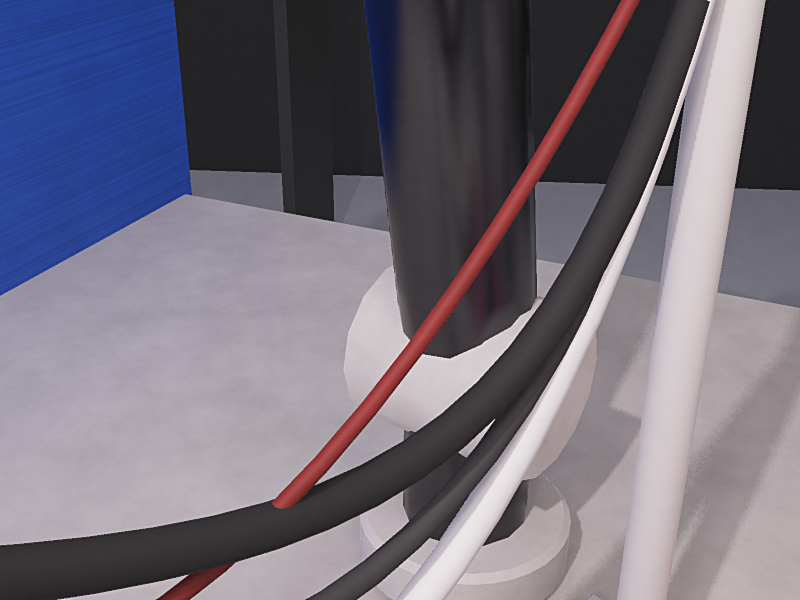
> distance from camera to the spot at (x=181, y=348)? In mm, please. No need to be exact.
829 mm
> Along the viewing direction, how far away is the spot at (x=726, y=144)? In mm, please. No need to be exact.
347 mm
> Camera-to-spot at (x=552, y=445) range? In mm, please. No need to be exact.
541 mm
> Which one is deeper in the image, the spot at (x=204, y=59) or the spot at (x=573, y=445)?
the spot at (x=204, y=59)
